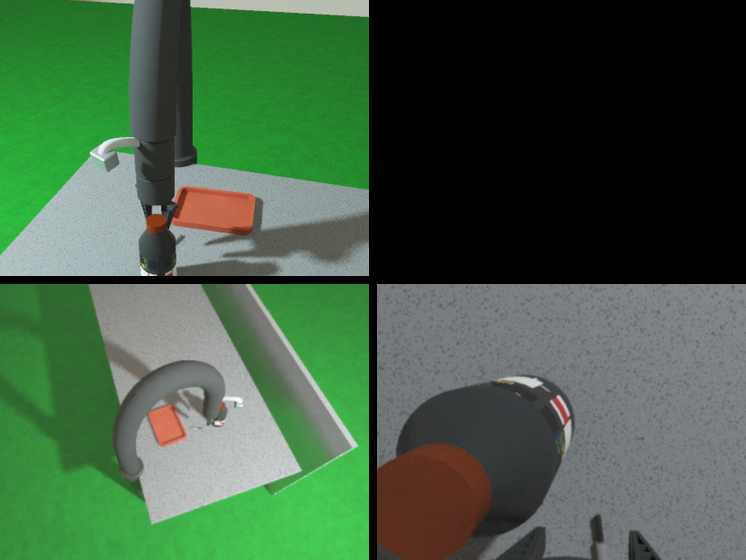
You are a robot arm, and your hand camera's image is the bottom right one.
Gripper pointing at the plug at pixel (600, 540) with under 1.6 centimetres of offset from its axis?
Nope
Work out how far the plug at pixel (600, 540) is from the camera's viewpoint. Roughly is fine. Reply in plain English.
It's 24 centimetres away.
